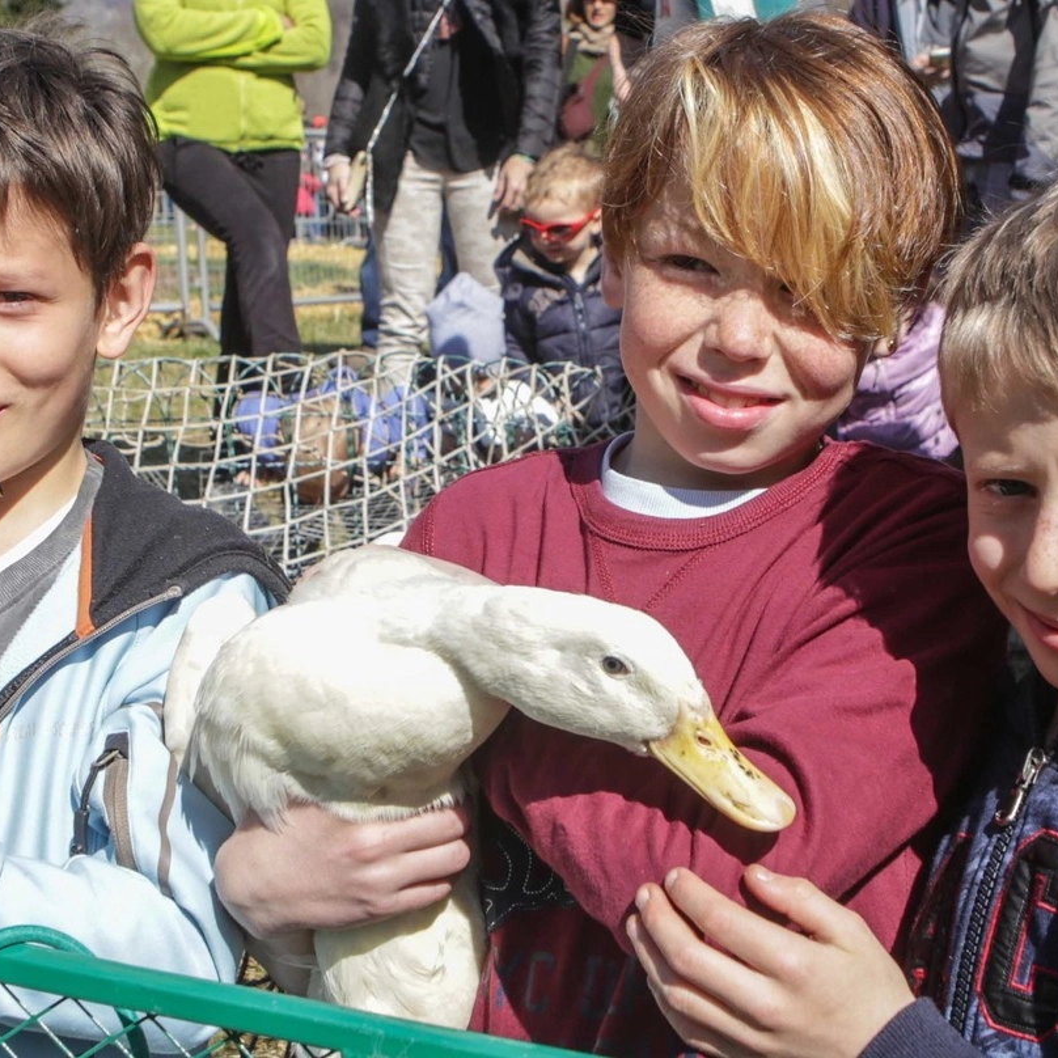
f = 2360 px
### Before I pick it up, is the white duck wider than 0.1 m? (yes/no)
Yes

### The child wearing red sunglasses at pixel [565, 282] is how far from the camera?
About 3.34 m from the camera.

